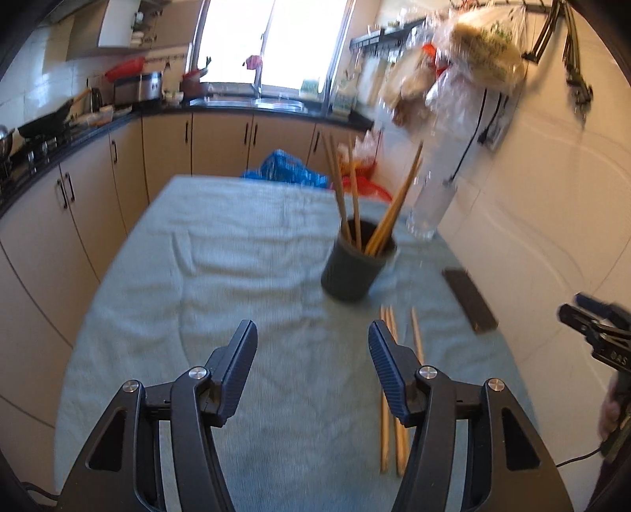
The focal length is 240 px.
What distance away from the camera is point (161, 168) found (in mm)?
1252

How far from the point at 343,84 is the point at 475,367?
1829mm

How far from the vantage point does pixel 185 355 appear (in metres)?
0.23

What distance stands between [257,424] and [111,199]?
1318mm

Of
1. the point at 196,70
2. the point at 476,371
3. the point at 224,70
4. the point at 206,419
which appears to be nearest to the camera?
the point at 206,419

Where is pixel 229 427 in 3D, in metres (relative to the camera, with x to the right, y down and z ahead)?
(-0.082, 0.161, 0.187)

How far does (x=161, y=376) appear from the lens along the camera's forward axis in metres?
0.20

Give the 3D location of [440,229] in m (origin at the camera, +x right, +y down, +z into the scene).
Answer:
(0.440, -0.115, 0.757)

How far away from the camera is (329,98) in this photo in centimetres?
151.1

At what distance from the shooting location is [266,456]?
0.570 feet

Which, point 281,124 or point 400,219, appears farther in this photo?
point 281,124

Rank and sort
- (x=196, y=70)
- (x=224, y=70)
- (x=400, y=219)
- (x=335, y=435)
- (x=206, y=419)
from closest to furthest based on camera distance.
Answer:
(x=206, y=419), (x=335, y=435), (x=400, y=219), (x=196, y=70), (x=224, y=70)

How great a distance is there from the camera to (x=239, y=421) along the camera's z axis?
0.640 feet

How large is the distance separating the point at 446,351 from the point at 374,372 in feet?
0.45

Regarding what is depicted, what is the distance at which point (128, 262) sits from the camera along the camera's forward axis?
0.962 feet

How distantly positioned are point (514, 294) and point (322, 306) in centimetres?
51.2

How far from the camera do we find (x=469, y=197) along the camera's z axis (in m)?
0.62

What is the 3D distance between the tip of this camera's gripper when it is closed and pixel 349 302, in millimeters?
222

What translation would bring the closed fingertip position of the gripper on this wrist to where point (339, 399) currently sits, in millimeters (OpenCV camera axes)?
(29, 117, 107)

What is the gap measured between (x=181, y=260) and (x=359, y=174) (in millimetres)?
1121

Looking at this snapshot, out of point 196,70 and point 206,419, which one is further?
point 196,70

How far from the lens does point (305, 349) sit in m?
0.28

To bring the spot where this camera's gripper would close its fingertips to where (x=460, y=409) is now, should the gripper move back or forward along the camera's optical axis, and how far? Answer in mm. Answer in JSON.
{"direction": "back", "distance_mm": 70}

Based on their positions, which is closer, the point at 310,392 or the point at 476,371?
the point at 310,392

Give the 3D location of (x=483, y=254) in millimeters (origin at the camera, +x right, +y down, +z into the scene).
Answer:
(484, -24, 568)

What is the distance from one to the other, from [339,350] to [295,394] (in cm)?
8.1

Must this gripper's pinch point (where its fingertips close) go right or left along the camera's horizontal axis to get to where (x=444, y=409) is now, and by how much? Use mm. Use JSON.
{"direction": "right", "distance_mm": 40}
